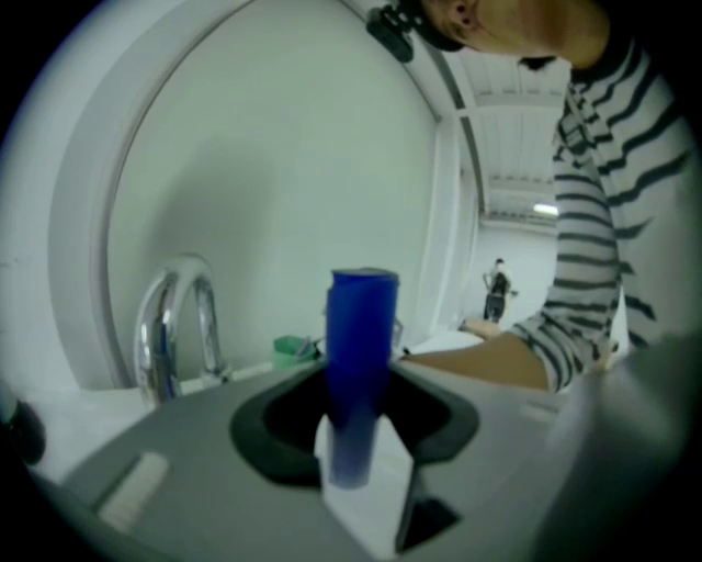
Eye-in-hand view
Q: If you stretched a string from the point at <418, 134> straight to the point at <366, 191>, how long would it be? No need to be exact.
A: 794 mm
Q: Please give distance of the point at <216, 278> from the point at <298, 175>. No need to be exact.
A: 343 mm
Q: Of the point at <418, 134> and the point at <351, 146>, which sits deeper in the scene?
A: the point at <418, 134>
